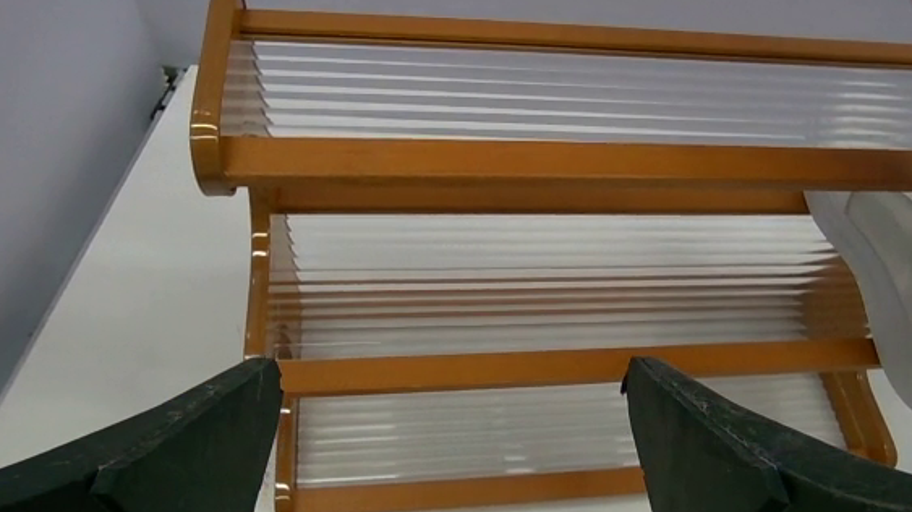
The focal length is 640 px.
If we moved the sole-up white shoe near [878, 232] instead of the camera, which way sideways would it need to go to be horizontally centred in the photo?
left
Would a 40 cm forward shift leave the gripper's fingertips beyond the sole-up white shoe near [878, 232]?
yep
